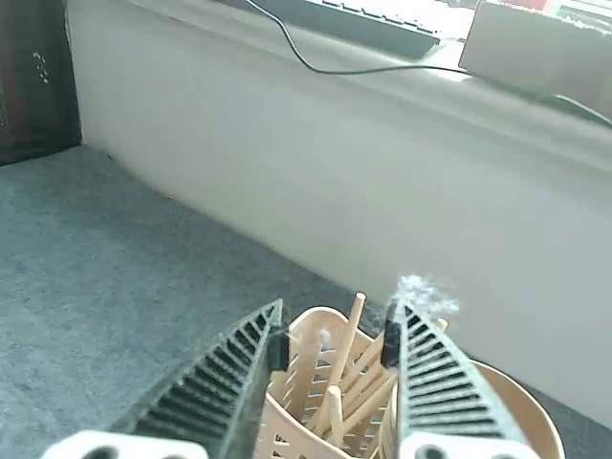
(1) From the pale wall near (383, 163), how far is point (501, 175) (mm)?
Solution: 110 millimetres.
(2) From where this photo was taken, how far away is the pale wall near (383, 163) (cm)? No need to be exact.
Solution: 43 centimetres.
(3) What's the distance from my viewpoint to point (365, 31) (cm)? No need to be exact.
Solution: 37 centimetres.
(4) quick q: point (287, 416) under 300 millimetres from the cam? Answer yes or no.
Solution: Yes.
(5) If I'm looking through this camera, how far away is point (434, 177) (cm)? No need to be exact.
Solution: 41 centimetres.
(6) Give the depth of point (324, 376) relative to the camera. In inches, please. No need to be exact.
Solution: 11 inches.
